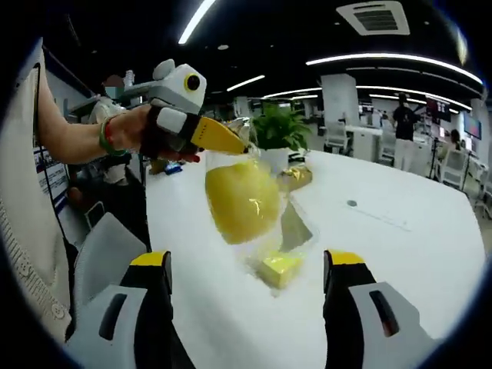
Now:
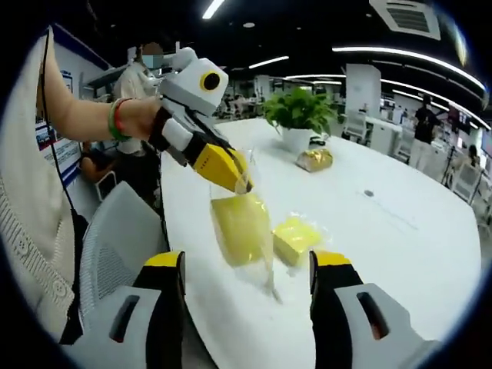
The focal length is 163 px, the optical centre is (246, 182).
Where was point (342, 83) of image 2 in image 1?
[319, 96]
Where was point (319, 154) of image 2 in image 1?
[297, 172]
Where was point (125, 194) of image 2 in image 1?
[111, 224]
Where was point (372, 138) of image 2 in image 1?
[354, 146]
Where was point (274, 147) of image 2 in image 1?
hidden
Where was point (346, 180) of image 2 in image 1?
[327, 193]
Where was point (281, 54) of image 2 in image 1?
[257, 74]
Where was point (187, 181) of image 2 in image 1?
[170, 210]
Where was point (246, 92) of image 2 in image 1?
[226, 115]
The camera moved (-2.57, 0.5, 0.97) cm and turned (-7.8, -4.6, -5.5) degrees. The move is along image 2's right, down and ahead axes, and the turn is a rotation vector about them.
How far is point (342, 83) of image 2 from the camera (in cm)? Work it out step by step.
In image 1: (319, 96)
Lens distortion: too large to triangulate
Estimated depth: about 386.7 cm
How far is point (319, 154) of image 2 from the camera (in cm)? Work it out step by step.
In image 1: (297, 172)
Lens distortion: too large to triangulate
Estimated depth: about 59.4 cm
